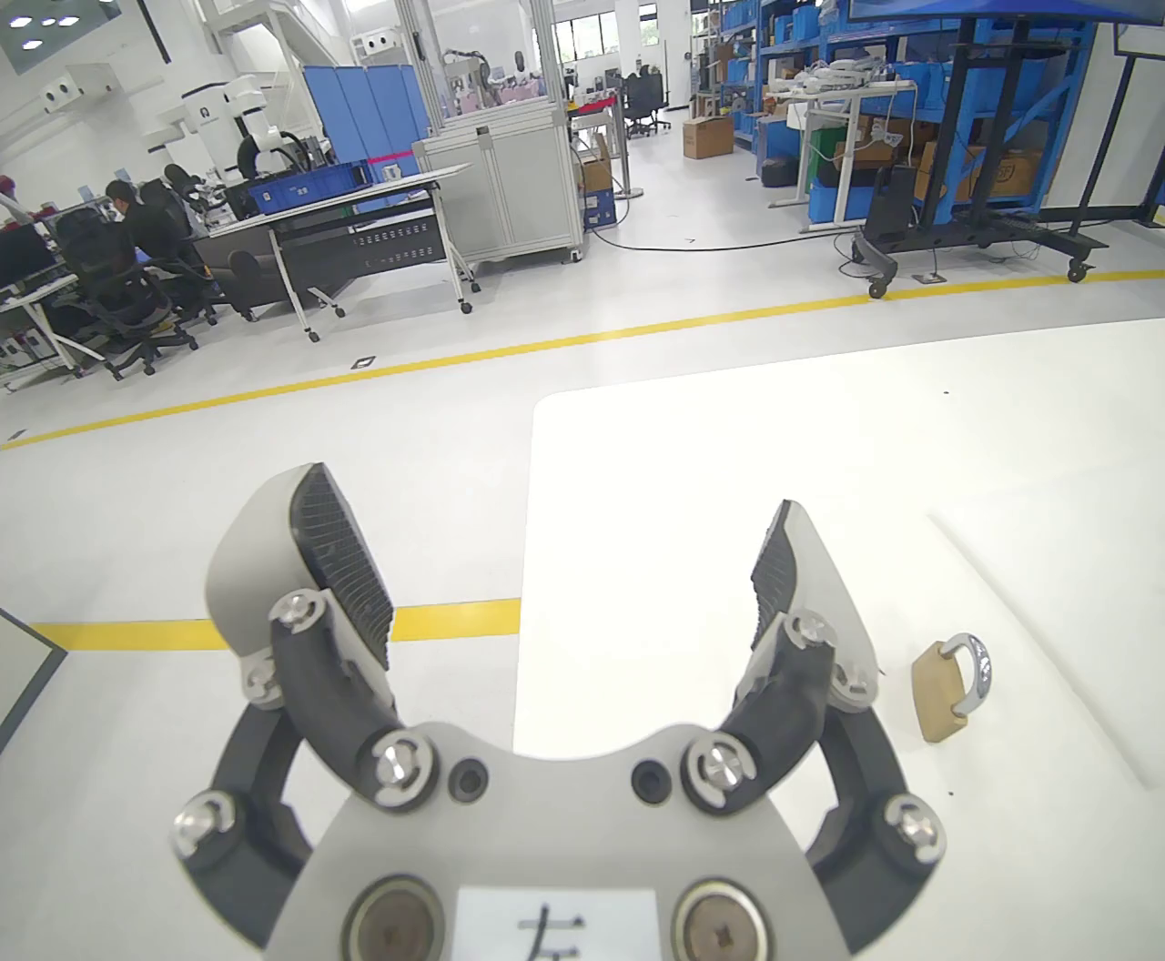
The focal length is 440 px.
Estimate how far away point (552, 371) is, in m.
2.018
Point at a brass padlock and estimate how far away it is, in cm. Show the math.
Position in the image: (944, 705)
Endpoints: (941, 643), (964, 725)
Size in the image = sqrt((964 - 941)^2 + (725 - 643)^2) = 85 px
Physical size: about 4.1 cm
Depth = focal length * physical size / size in the image = 440 * 4.1 / 85 = 21.2 cm
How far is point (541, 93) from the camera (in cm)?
266.0
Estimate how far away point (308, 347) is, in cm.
273.6
